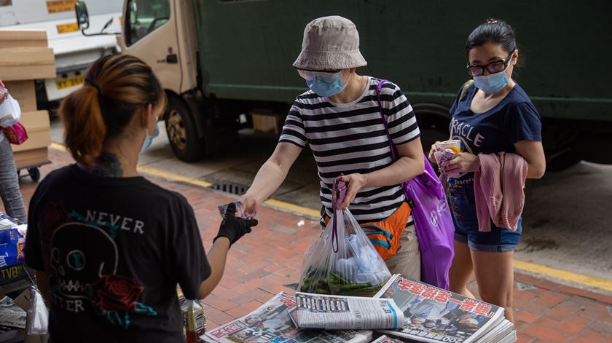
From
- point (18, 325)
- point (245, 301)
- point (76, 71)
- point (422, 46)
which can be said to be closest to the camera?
point (18, 325)

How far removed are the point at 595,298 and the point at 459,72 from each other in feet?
7.14

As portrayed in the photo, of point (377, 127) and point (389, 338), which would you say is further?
point (377, 127)

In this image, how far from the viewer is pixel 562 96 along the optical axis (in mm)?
4973

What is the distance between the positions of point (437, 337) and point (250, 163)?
21.2ft

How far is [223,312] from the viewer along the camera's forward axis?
13.9ft

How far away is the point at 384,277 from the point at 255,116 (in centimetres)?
562

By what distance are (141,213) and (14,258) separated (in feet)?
5.37

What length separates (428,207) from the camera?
9.11ft

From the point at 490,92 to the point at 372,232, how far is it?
2.89 feet

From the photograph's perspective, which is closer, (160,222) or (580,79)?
(160,222)

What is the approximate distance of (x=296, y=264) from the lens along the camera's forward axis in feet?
16.3

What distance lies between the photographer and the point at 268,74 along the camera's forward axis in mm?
7105

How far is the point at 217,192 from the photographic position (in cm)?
714

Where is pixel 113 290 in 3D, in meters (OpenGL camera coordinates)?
(-0.52, -0.32, -1.73)

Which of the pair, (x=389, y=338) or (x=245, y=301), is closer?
(x=389, y=338)

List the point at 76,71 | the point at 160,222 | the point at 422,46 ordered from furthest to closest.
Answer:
the point at 76,71 > the point at 422,46 > the point at 160,222

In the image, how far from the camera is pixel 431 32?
5.53 metres

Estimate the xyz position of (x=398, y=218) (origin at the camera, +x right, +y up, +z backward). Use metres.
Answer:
(0.38, -0.19, -2.69)

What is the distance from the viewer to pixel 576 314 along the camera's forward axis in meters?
4.01

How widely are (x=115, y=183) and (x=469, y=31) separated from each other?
4.16 metres

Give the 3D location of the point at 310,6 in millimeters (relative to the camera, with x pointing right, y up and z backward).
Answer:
(47, 1620, -6371)

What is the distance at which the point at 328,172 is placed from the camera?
2711mm
